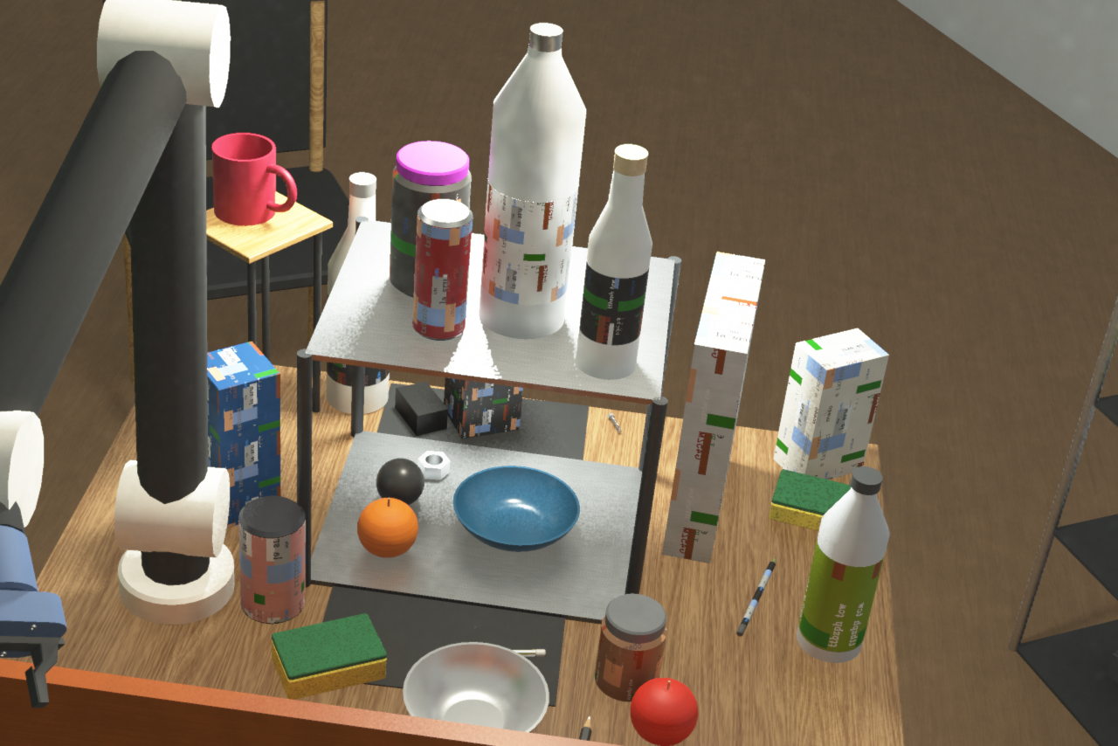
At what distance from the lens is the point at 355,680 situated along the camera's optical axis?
168.7 centimetres

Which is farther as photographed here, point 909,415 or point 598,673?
point 909,415

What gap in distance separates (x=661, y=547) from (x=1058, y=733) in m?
1.360

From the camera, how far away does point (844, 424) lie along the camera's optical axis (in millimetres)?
2007

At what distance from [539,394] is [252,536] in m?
2.015

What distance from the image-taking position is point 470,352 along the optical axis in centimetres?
167.9

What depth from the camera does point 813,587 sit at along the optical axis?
1754mm

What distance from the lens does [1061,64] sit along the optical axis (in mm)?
5110

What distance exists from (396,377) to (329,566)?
1876mm

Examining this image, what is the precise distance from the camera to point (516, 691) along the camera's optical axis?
1.684m

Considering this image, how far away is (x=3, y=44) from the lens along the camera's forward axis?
16.173ft

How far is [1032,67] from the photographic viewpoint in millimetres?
5235

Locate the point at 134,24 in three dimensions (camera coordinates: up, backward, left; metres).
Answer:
(0.299, -1.466, 0.364)

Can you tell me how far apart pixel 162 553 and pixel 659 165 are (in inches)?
121.87

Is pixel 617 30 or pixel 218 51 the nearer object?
pixel 218 51

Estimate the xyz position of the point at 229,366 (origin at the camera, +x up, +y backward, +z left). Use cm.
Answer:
(0.7, -180.8, 34.9)

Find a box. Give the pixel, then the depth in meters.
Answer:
(244, 424), 1.815 meters

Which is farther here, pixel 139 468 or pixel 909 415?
pixel 909 415
